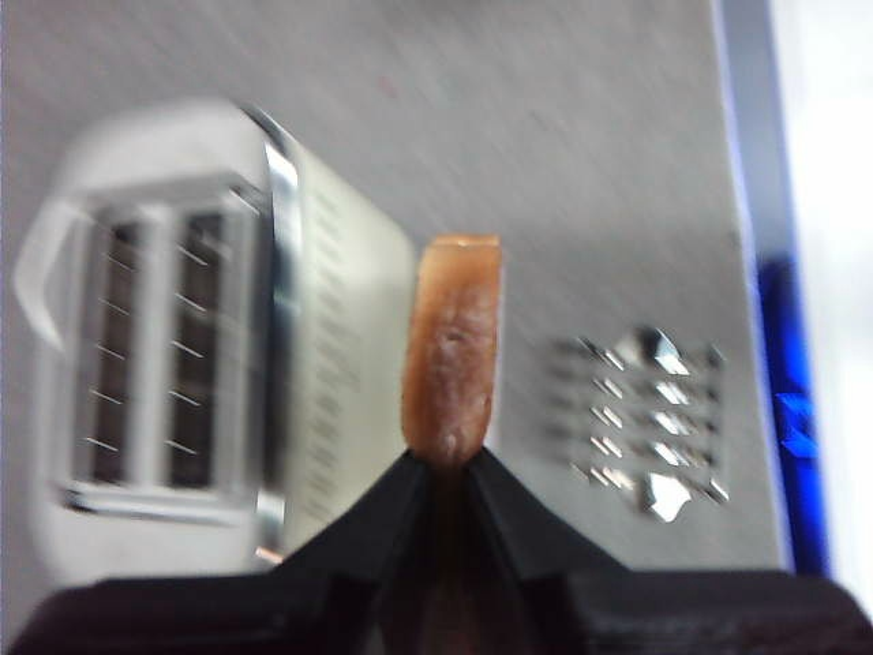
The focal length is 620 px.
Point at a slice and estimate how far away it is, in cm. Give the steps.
Pixel: (453, 333)
Edges: (441, 468), (461, 235)
Apparent size = √((461 - 441)² + (468 - 235)²) = 234 px
Actual size ≈ 4.7 cm
Depth = focal length × actual size / apparent size = 620 × 4.7 / 234 = 12.5 cm
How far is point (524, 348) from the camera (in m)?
0.441
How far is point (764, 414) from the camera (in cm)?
38.8
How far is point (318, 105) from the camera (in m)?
0.533
